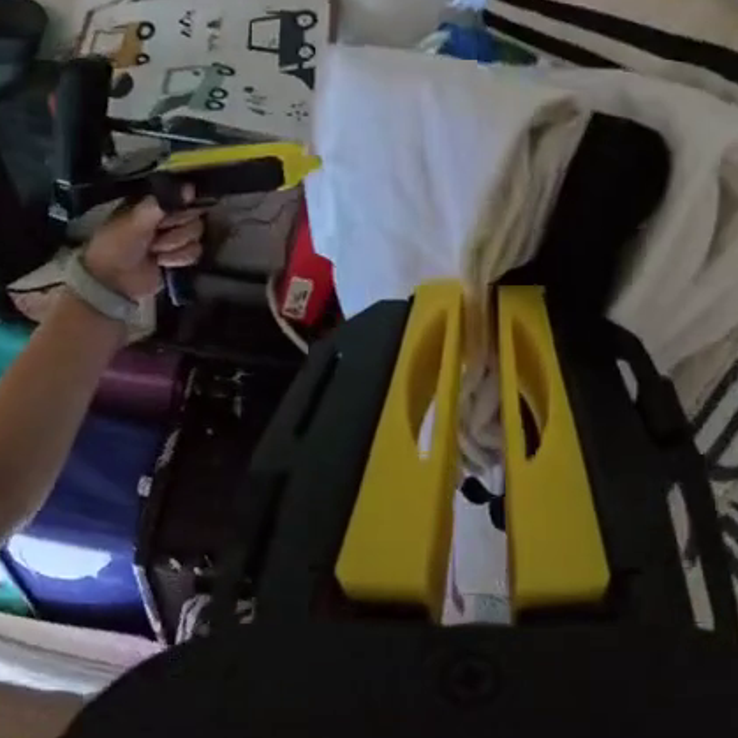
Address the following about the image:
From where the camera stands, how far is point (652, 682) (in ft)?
0.143

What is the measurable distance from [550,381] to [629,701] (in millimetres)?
55

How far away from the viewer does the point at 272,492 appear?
0.256ft

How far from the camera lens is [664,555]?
58 millimetres

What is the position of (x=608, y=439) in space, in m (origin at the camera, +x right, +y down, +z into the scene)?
(0.038, 0.012, 0.074)

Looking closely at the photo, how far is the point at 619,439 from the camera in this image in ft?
0.240

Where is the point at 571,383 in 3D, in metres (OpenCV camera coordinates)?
(0.036, 0.003, 0.084)

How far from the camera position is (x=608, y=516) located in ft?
0.211

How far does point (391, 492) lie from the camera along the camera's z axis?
0.075 meters

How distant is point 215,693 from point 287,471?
36 millimetres

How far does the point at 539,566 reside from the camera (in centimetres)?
6.2

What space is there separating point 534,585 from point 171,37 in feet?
3.980

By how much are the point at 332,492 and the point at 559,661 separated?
4.0cm

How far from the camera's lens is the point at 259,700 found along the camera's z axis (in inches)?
1.99

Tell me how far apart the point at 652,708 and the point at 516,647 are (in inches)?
0.66

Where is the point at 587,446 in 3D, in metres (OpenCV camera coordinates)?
(0.034, 0.013, 0.074)

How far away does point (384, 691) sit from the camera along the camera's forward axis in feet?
0.163

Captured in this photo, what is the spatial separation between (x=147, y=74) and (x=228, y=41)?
0.646ft
